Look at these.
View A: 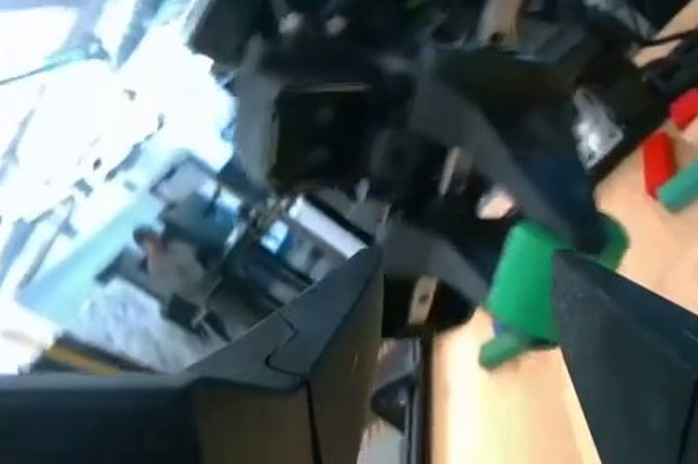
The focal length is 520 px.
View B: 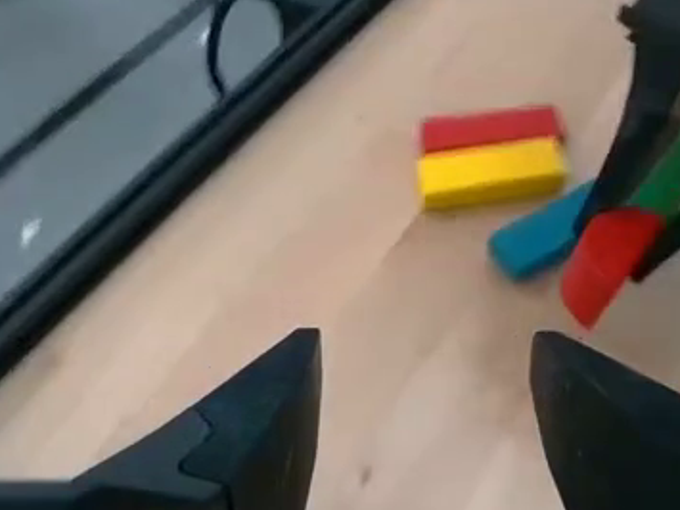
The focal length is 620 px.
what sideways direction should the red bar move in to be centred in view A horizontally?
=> Left
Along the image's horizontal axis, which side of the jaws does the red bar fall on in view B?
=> Right
